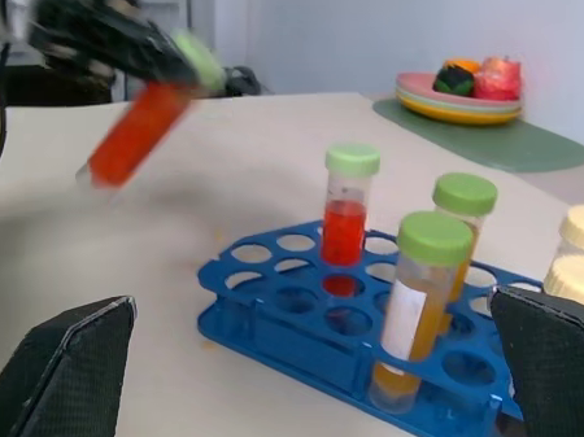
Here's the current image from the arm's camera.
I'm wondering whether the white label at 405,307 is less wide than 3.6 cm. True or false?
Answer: true
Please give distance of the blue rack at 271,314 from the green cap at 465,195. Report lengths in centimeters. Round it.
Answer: 13 cm
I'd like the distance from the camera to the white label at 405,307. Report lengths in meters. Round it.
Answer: 0.25 m
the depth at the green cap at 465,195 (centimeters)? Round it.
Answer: 27 cm
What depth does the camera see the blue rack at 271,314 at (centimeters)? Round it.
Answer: 31 cm
